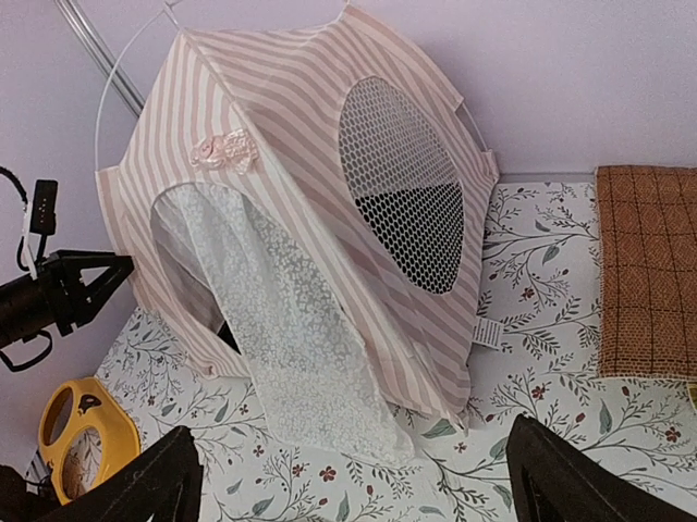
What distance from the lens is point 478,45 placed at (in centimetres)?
38.5

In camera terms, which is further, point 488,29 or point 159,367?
point 159,367

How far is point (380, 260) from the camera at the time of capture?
0.769 feet

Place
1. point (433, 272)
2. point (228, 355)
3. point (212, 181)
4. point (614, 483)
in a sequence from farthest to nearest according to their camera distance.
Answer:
1. point (228, 355)
2. point (433, 272)
3. point (212, 181)
4. point (614, 483)

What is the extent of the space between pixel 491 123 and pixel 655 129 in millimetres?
232

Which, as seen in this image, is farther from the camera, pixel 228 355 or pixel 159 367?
pixel 159 367

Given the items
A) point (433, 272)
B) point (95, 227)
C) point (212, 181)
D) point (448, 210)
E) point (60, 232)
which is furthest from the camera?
point (95, 227)

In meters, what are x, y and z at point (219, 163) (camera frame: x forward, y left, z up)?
(0.214, 0.081, 0.059)

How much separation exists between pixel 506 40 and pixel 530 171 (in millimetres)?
198

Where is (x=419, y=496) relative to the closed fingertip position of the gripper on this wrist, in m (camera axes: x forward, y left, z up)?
(0.186, -0.060, -0.158)

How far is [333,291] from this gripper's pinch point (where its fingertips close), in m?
0.14

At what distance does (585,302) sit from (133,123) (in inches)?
35.85

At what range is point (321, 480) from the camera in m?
0.32

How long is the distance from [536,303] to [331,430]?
24.8cm

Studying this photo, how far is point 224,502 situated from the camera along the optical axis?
0.34 m

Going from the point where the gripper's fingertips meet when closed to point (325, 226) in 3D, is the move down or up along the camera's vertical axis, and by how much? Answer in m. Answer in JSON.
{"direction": "up", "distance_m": 0.070}

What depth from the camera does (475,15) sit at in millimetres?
357

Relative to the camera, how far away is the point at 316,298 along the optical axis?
24.5 cm

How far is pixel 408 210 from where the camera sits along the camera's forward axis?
28.0 centimetres

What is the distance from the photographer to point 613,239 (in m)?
0.33

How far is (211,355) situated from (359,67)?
1.171 feet

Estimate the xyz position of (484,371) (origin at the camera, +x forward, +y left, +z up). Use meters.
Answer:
(0.335, -0.130, -0.109)

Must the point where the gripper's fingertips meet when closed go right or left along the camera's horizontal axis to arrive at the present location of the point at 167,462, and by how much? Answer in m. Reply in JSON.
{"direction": "left", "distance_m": 0.047}

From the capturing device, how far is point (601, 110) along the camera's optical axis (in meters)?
0.37

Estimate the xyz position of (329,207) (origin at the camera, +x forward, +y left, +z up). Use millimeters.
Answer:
(210, 12, 30)

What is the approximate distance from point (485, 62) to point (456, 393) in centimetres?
38.4

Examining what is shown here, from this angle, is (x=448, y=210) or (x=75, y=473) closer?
(x=448, y=210)
